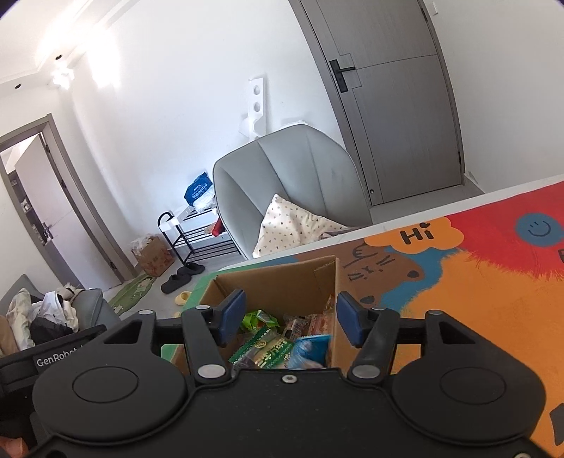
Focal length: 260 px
Of the spot at pixel (364, 159) and the spot at pixel (99, 301), the more remote from the camera is the spot at pixel (364, 159).
A string stretched from the spot at pixel (367, 105) to the spot at pixel (99, 301) would measure 2.01 m.
The depth of the spot at pixel (160, 246) exceeds that of the spot at pixel (416, 291) by 1.96 m.
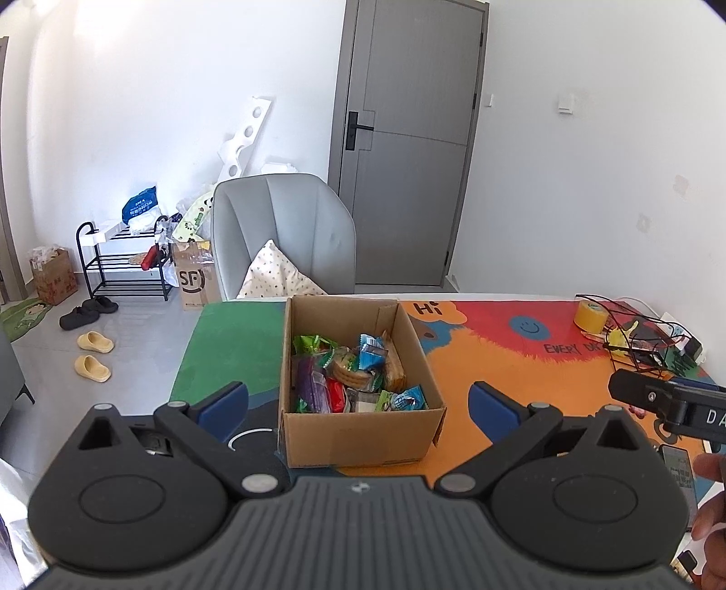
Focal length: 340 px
Of the spot at pixel (406, 104) and the spot at pixel (525, 111), the more remote from the camera is the spot at pixel (406, 104).
A string stretched from the spot at pixel (351, 155) to the spot at pixel (314, 207) would measure 0.95 m.
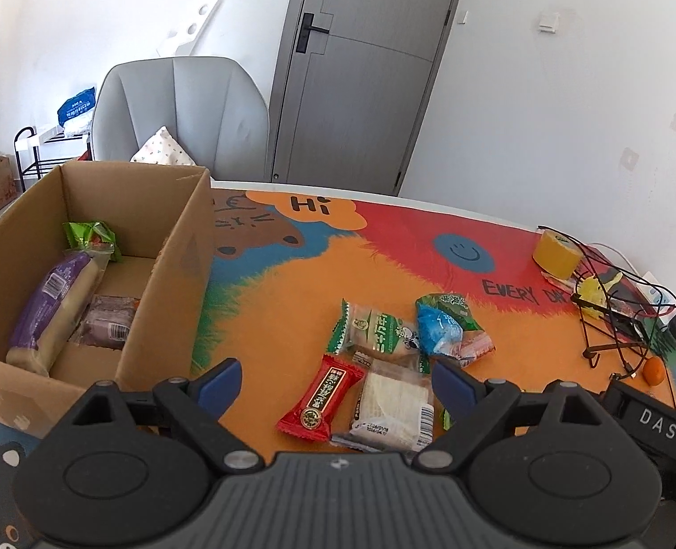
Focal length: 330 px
Of the spot at pixel (456, 137) and the spot at pixel (318, 122), the more remote from the camera is the spot at pixel (318, 122).
A string stretched from the spot at pixel (492, 335) to the spot at pixel (318, 122) would measure 1.64 m.
